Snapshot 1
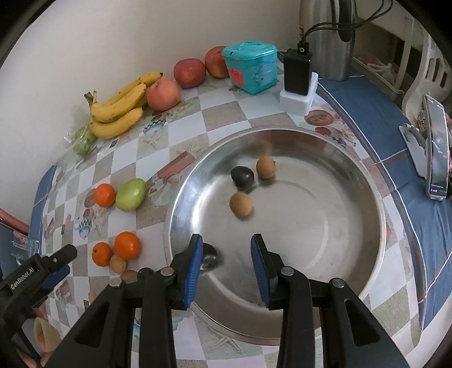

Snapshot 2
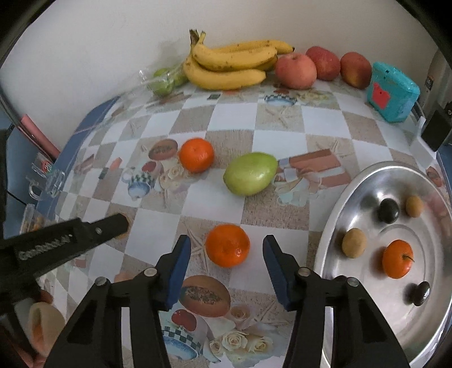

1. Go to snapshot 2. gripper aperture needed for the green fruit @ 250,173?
About 3.8 centimeters.
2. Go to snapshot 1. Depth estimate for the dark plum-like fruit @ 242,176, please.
I'd estimate 19.5 centimeters.
